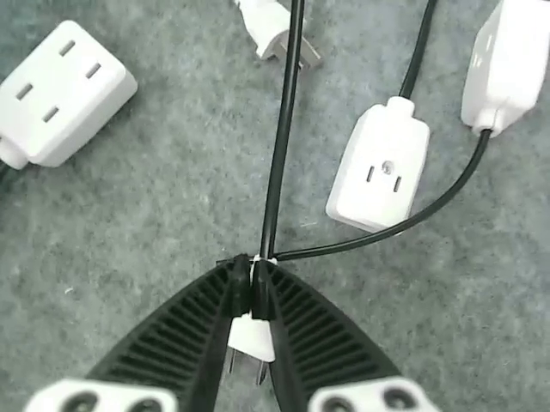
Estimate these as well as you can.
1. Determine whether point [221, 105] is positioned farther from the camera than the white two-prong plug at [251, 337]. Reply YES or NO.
YES
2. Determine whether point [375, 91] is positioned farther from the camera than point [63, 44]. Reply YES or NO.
YES
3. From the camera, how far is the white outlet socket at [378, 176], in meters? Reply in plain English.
0.155 m from the camera.
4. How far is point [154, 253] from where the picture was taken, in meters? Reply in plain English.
It's about 0.166 m away.
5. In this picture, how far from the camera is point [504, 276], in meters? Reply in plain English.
Point [504, 276] sits about 0.182 m away.
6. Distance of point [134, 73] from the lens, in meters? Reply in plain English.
0.166 m.
